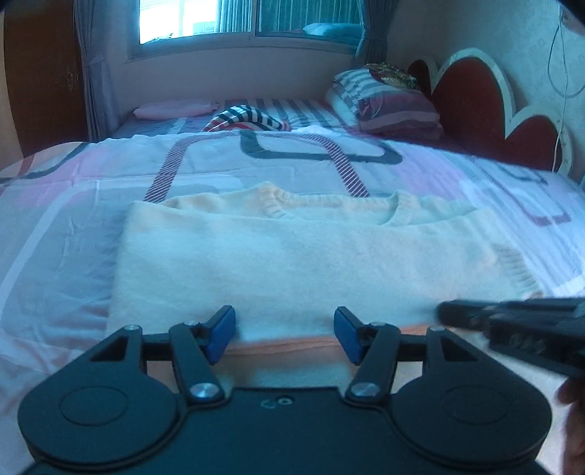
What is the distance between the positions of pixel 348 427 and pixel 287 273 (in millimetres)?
153

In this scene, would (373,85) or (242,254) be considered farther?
(373,85)

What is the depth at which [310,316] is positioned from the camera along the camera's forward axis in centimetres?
17.2

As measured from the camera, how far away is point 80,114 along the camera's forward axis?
1.34 meters

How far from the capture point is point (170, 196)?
0.28m

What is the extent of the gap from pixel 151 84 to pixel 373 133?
1458 mm

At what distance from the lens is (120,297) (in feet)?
0.55

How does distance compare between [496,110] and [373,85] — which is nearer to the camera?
[496,110]

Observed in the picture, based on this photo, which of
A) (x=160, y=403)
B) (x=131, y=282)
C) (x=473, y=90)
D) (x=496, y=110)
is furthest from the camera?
(x=473, y=90)

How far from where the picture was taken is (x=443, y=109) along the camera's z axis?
1316 millimetres

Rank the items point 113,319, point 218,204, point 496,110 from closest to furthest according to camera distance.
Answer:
point 113,319, point 218,204, point 496,110

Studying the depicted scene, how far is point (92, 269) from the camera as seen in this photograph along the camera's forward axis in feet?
0.62

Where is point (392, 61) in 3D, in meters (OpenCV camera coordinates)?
(0.773, -1.352, 1.531)

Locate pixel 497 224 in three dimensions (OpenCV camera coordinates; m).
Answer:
(0.272, -0.029, 0.274)

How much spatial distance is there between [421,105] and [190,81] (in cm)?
142.5

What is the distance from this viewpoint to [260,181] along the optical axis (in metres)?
0.31

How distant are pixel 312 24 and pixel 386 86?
135.4 cm

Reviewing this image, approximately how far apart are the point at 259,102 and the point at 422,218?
5.272ft

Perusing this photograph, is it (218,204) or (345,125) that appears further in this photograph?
(345,125)

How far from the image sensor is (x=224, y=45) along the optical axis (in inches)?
55.16

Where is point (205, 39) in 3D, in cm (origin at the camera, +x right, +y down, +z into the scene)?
(-53.2, -137.2, 135.4)

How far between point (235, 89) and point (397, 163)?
1.62 meters

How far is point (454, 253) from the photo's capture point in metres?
0.23
